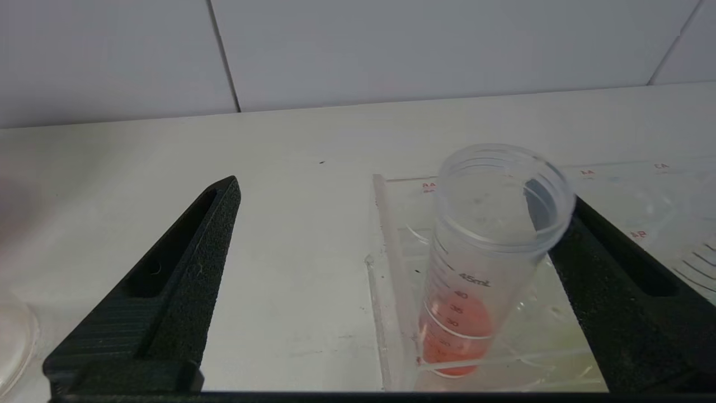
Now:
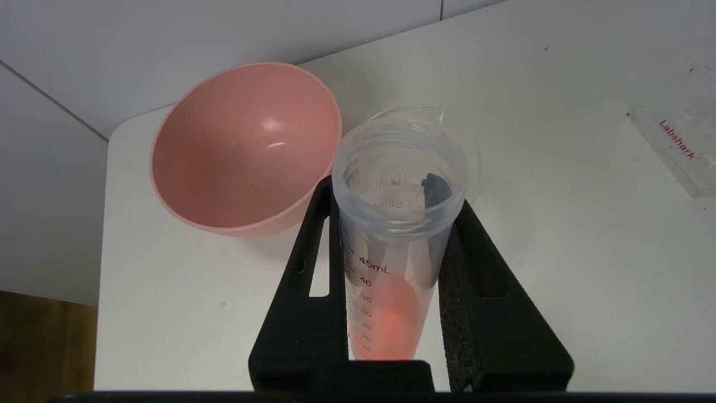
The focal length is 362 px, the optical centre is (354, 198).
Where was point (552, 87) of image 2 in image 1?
[295, 208]
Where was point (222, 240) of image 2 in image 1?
out of view
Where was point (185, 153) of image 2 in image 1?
out of view
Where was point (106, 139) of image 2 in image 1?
out of view
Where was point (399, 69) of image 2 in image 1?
[141, 155]
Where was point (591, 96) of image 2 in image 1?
[334, 229]
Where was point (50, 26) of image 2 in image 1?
out of view
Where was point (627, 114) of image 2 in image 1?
[365, 262]
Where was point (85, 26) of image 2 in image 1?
out of view
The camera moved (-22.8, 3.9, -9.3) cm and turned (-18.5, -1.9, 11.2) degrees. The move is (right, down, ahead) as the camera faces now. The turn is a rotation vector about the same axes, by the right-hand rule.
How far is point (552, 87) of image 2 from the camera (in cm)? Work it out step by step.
Same point in image 1: (295, 208)
Lens distortion: small
Corrected for the turn = (295, 208) rotated by (18.5, 1.9, -11.2) degrees = (297, 100)
Parallax in x = 297 - 552 = -255 px
Pixels from centre = 297 - 354 = -57 px
Depth = (focal length * move right - pixels from centre * move ahead) / parallax = (362 * (-22.8) - (-57) * (-9.3)) / (-255) = (-8253.6 - 530.1) / (-255) = -8783.7 / (-255) = 34.4 cm
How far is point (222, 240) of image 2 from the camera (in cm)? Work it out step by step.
Same point in image 1: out of view, so can't triangulate
Estimated depth ~ 32.8 cm
